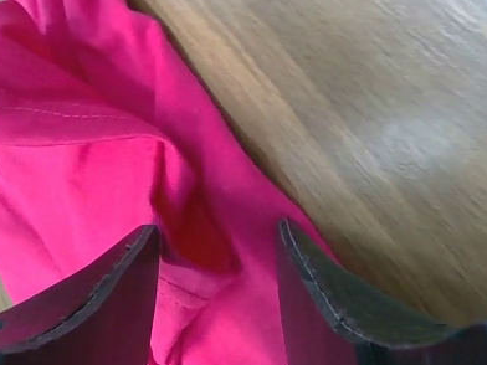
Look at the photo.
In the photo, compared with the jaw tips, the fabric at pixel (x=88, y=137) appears higher.
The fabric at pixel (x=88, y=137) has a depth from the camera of 16.2 centimetres.
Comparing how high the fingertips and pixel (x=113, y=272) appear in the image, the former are higher.
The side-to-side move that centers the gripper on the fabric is 4.2 centimetres to the left.
